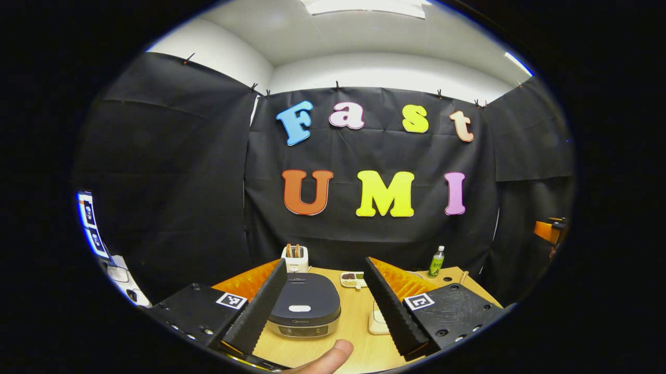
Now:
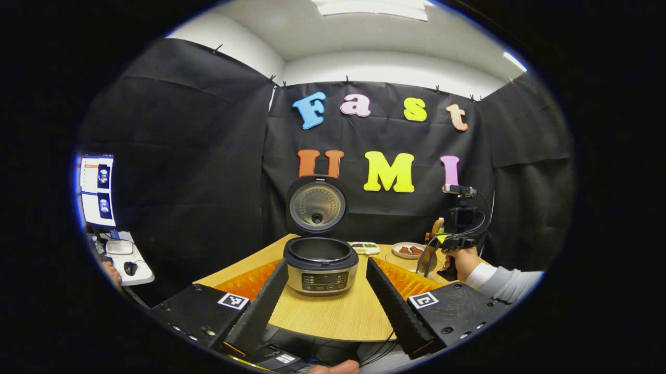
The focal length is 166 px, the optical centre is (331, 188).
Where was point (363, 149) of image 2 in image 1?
[355, 168]
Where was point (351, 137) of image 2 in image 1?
[342, 154]
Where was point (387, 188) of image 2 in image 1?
[383, 213]
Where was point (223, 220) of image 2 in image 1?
[207, 248]
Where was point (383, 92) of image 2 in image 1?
[378, 99]
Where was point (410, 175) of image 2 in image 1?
[410, 197]
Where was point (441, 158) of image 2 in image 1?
[445, 175]
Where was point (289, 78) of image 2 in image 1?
[275, 86]
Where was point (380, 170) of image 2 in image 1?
[375, 192]
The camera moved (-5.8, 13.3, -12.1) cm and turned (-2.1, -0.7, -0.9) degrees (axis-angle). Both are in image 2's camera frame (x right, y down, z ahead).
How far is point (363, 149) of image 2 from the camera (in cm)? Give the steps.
Same point in image 1: (355, 168)
Lens distortion: too large to triangulate
Depth ≈ 108.8 cm
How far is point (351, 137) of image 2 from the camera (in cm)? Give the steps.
Same point in image 1: (342, 154)
Lens distortion: too large to triangulate
Depth ≈ 110.2 cm
